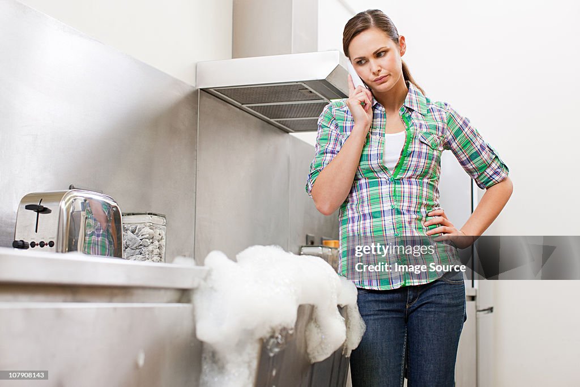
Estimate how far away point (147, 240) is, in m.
1.60
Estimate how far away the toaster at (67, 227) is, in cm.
123.4
